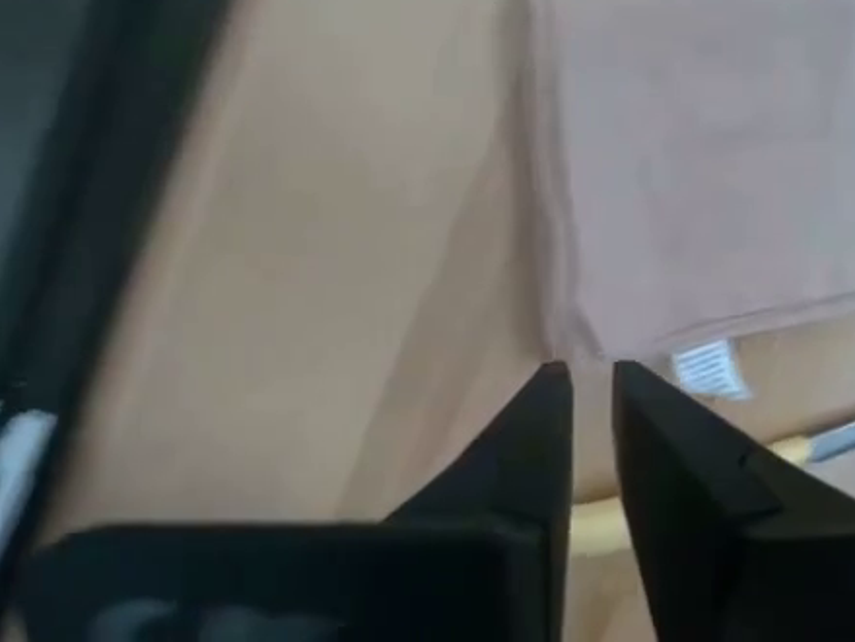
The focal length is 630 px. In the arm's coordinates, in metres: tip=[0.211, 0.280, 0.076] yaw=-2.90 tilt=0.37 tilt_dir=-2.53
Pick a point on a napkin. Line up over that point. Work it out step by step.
Napkin: at (797, 156)
Where the gripper would land: (468, 294)
Gap right in the image ≈ 0.114 m
Gap up in the image ≈ 0.039 m
Image right, in the arm's axes = (cos(yaw), sin(yaw)) = (cos(-2.90), sin(-2.90)) = (-0.971, -0.239)
Image up, in the arm's axes = (-sin(yaw), cos(yaw)) = (0.239, -0.971)
Move = gap right · image right + gap up · image up = 0.114 · (-0.971, -0.239) + 0.039 · (0.239, -0.971) = (-0.101, -0.065) m
Goal = tip + move = (0.211, 0.280) + (-0.101, -0.065) = (0.110, 0.215) m
Length of the move = √((-0.101)² + (-0.065)²) = 0.120 m
Lined up already (within 0.02 m)? 0.120 ≥ 0.02, so no
